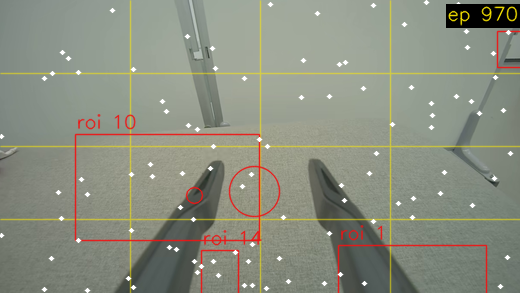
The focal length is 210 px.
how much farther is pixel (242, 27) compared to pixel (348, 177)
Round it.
33 cm.
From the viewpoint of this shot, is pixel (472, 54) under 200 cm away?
Yes.
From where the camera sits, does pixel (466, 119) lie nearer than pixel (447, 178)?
No.
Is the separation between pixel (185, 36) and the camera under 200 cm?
Yes.
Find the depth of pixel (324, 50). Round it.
65 cm.
